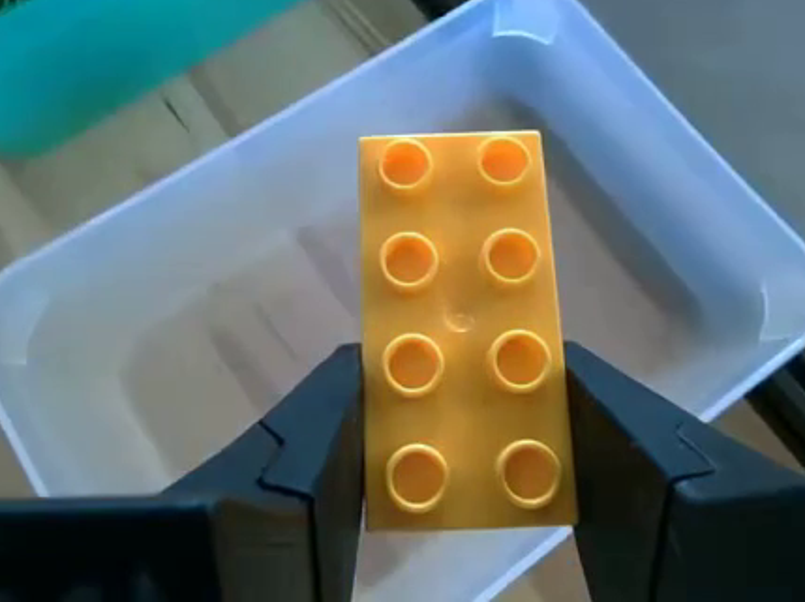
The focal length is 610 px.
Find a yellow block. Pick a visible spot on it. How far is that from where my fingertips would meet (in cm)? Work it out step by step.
Where the fingertips would meet: at (457, 370), depth ≈ 10.9 cm
Yellow block: at (456, 332), depth ≈ 9.2 cm
Ahead = object depth − fingertip depth = 9.2 − 10.9 = -1.7 cm
Right of the fingertips ≈ -0.2 cm
Down from the fingertips ≈ -0.9 cm
Total distance = √(ahead² + right² + down²) = √((-1.7)² + (-0.2)² + (-0.9)²) = 1.9 cm
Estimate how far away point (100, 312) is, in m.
0.206
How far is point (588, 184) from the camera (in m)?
0.231
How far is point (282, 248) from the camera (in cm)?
22.1
